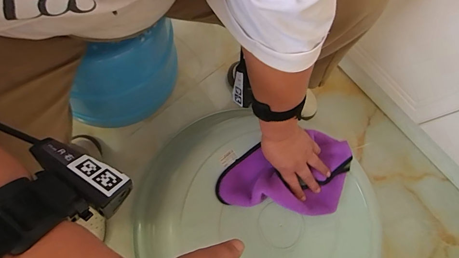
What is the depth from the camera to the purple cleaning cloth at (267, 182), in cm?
52.6
